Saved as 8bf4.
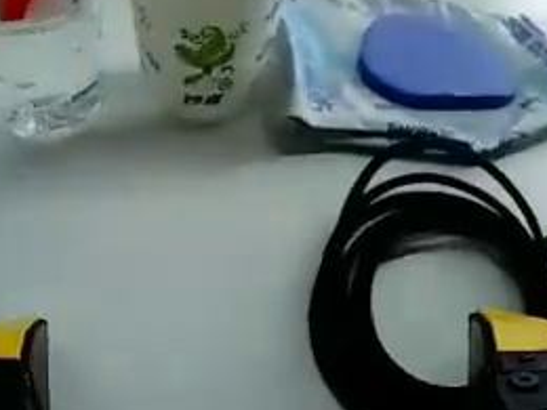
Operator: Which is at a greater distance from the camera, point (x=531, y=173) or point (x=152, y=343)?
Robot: point (x=531, y=173)
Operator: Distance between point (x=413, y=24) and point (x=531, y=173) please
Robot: 11.4 centimeters
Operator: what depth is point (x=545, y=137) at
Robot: 23.0 centimeters
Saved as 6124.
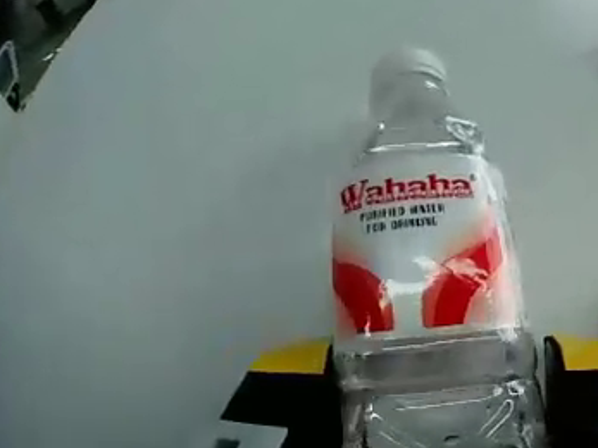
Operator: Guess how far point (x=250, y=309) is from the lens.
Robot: 15.2 centimeters
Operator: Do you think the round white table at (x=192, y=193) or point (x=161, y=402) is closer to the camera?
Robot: point (x=161, y=402)
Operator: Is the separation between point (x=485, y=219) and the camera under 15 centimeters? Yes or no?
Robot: yes
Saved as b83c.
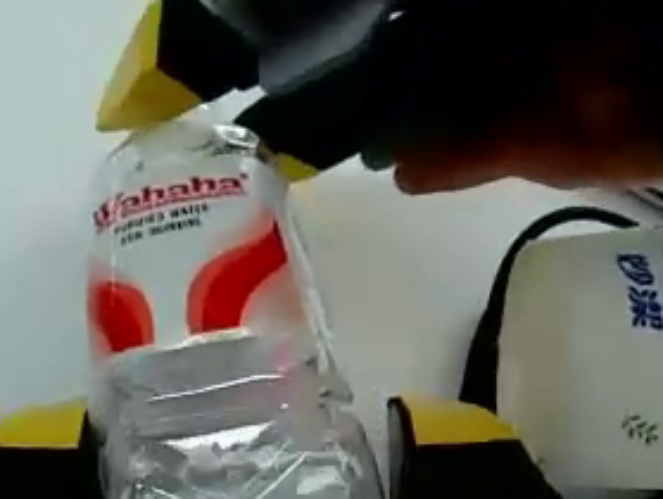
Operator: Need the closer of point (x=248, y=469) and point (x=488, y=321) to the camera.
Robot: point (x=248, y=469)
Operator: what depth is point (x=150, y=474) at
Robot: 8.0 centimeters
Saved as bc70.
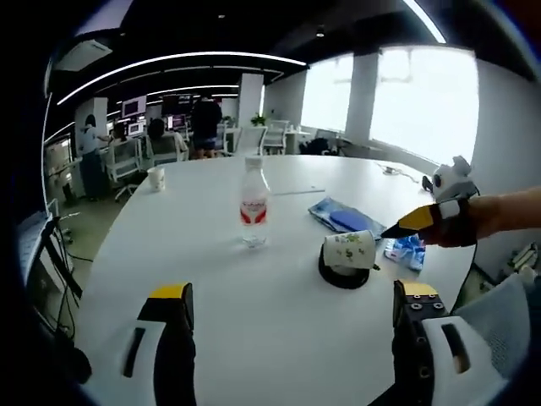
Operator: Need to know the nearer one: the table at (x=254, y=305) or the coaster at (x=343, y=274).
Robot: the table
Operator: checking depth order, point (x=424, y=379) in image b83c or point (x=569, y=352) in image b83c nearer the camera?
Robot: point (x=569, y=352) in image b83c
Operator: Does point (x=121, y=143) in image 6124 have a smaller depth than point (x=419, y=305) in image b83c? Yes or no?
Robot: no
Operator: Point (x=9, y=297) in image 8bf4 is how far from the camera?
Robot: 13.5 centimeters
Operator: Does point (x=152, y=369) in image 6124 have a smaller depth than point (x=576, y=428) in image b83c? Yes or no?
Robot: no
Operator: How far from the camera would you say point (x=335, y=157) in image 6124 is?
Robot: 17.0 centimeters
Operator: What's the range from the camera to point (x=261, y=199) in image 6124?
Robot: 17.3 centimeters
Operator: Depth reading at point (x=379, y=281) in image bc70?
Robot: 29.0 centimeters
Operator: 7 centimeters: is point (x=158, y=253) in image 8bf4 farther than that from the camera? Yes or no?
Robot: yes
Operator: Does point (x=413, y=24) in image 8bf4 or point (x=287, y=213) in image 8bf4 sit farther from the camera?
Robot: point (x=413, y=24) in image 8bf4
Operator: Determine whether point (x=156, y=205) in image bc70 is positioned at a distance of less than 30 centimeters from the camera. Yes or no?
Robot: no
